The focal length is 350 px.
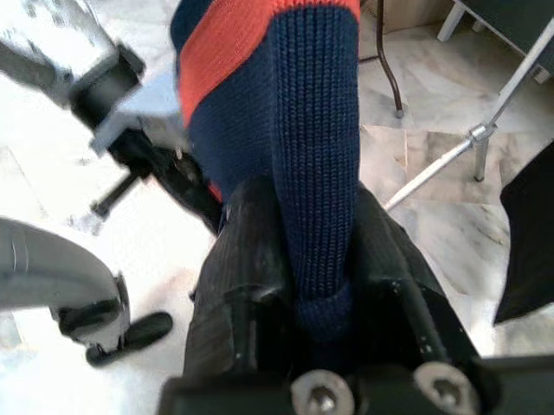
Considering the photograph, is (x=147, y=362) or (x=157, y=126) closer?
(x=157, y=126)

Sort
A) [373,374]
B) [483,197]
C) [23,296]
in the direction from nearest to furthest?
1. [373,374]
2. [23,296]
3. [483,197]

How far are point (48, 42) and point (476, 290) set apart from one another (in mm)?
1074

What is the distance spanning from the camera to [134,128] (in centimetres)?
21.3

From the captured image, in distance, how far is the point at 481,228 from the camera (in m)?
1.062

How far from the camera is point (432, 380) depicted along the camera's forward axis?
5.9cm

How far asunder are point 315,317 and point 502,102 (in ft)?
3.069

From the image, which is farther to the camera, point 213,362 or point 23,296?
point 23,296

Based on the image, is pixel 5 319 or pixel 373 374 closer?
pixel 373 374

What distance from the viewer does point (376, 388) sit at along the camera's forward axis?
5.7cm

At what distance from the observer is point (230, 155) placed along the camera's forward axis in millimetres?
112

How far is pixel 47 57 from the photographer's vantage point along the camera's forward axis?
221mm

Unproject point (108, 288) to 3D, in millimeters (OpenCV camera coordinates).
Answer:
(-236, 120, 483)

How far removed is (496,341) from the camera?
904 millimetres

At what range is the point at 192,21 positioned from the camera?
10.5 cm

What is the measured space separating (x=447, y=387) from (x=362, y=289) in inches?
0.89

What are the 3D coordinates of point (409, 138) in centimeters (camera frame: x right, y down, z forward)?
(46.2, -22.3, 122.5)

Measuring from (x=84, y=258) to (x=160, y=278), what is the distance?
18.51 inches

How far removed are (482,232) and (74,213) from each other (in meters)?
1.182

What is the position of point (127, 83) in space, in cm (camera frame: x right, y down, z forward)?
(-10.8, -8.5, 24.8)

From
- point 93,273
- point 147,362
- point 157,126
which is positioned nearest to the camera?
point 157,126

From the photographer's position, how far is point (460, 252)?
3.324ft

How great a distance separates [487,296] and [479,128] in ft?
1.519
